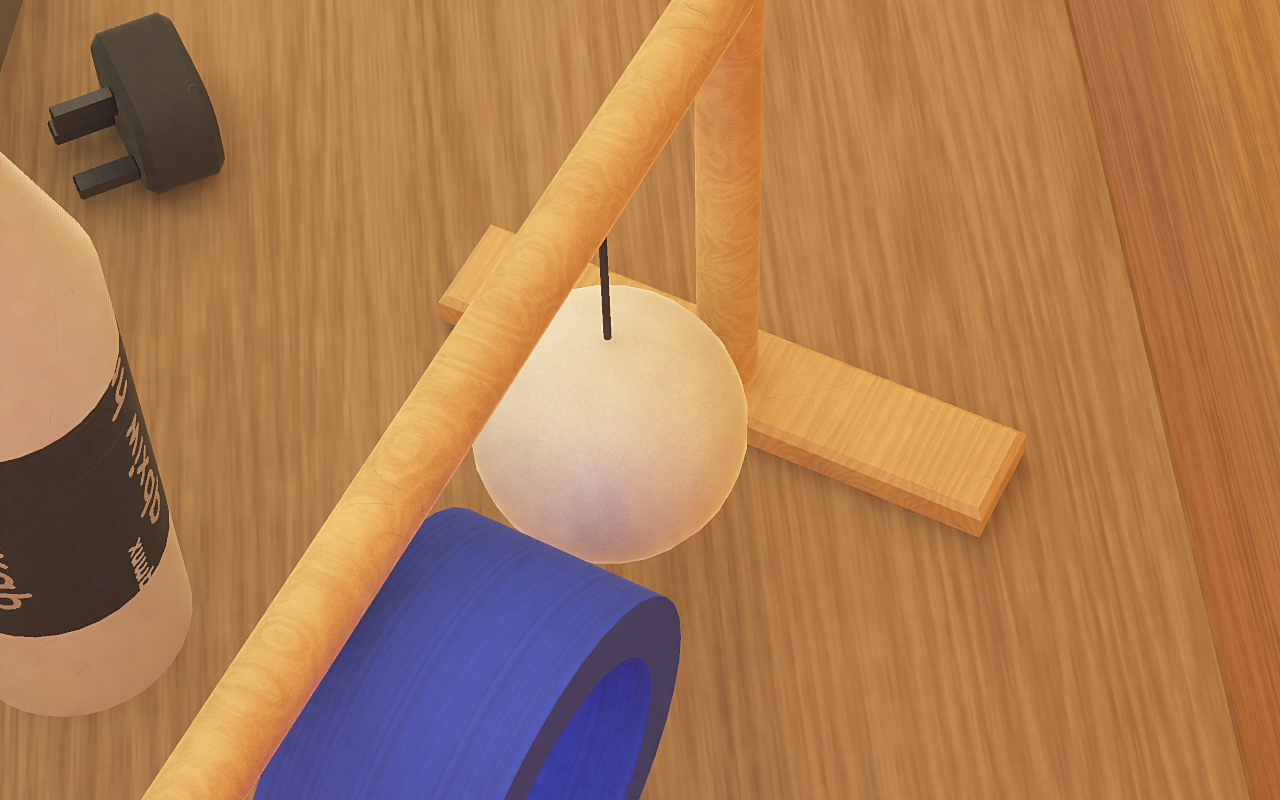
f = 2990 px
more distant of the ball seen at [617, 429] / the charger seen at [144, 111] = the charger
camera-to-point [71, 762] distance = 74.7 cm
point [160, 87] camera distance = 82.4 cm
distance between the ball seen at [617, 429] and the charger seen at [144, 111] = 20.8 cm
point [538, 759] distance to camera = 58.8 cm
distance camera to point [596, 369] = 68.7 cm
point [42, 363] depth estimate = 64.4 cm
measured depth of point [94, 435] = 67.4 cm
